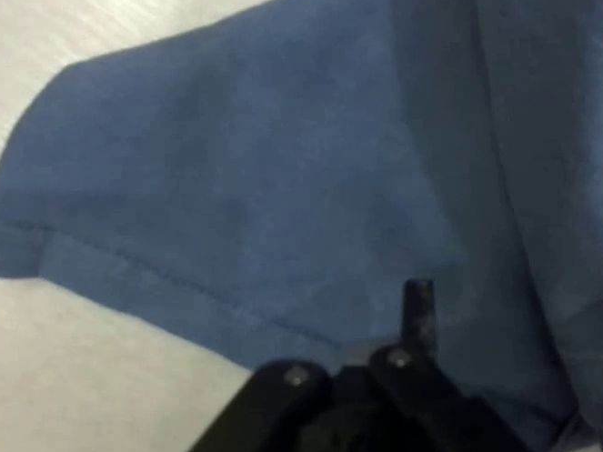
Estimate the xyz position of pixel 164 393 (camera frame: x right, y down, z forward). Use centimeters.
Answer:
(-3.9, 4.9, 20.5)

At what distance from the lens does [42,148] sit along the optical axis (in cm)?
19.2

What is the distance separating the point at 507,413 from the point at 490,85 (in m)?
0.098

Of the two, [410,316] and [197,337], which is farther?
[197,337]

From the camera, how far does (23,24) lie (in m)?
0.190

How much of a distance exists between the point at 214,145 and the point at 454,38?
0.234 ft

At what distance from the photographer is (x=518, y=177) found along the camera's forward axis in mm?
161

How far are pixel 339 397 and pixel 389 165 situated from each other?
82 millimetres

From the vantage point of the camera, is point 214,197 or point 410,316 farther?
point 214,197

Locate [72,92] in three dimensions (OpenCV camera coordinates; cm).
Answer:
(-5.9, -3.5, 19.0)

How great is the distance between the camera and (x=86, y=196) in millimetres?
193

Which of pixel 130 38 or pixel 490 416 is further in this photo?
pixel 130 38

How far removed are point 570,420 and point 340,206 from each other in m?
0.094

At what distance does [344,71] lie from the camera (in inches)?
7.15

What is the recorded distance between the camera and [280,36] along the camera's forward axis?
0.596ft

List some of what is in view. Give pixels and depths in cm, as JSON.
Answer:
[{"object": "hemmed panel", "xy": [248, 203], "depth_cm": 19.1}]

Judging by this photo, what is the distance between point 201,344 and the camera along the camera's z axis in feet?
0.656

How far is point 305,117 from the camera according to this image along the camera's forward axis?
18.5 centimetres
